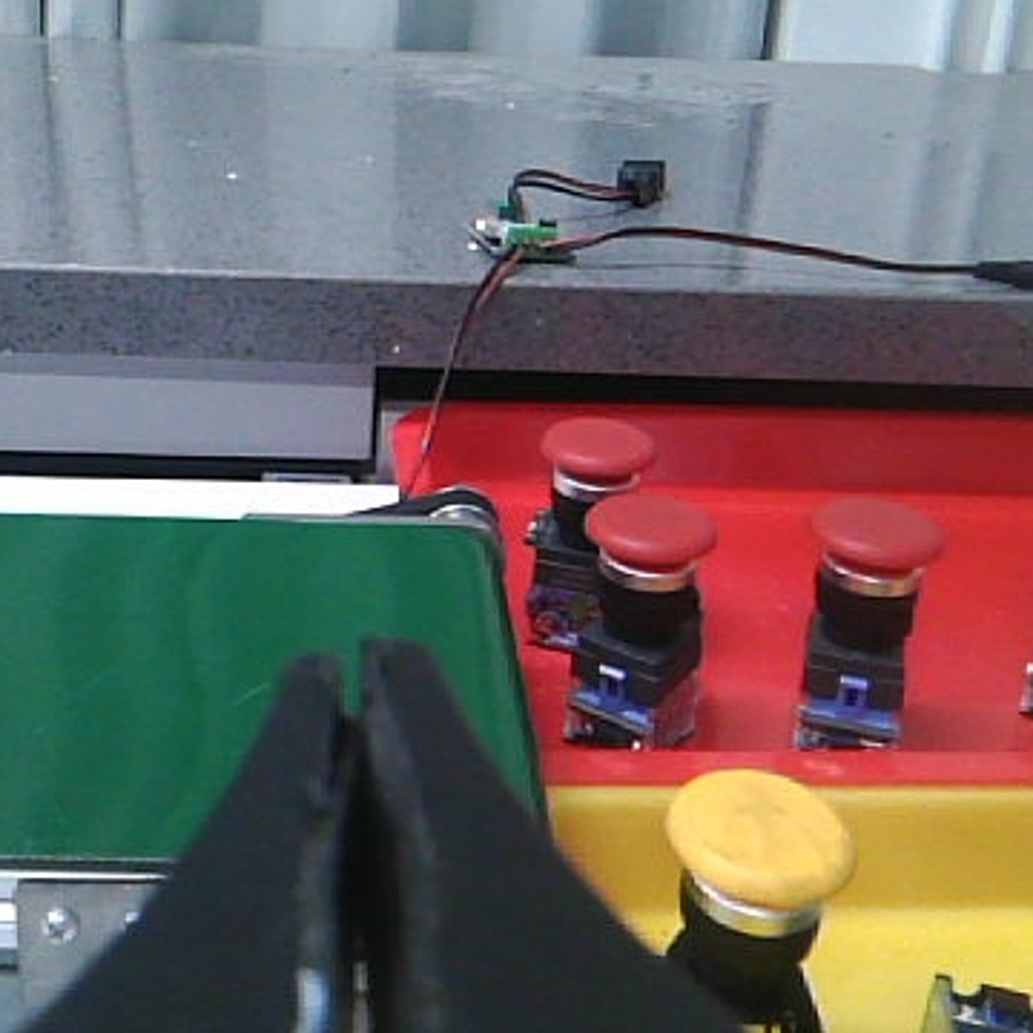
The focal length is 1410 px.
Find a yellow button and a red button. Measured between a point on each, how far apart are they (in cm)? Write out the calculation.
Yellow button: at (750, 830), depth: about 29.2 cm
Red button: at (873, 535), depth: about 40.9 cm
Difference in the image plane: about 8.4 cm
Depth difference = 40.9 - 29.2 = 11.7 cm
Total distance = sqrt(difference in the image plane^2 + depth difference^2) = sqrt(8.4^2 + 11.7^2) = 14.4 cm
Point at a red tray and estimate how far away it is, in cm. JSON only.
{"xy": [994, 477], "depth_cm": 61.0}
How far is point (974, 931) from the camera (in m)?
0.375
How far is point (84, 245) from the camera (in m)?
0.603
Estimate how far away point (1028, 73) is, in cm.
113.4
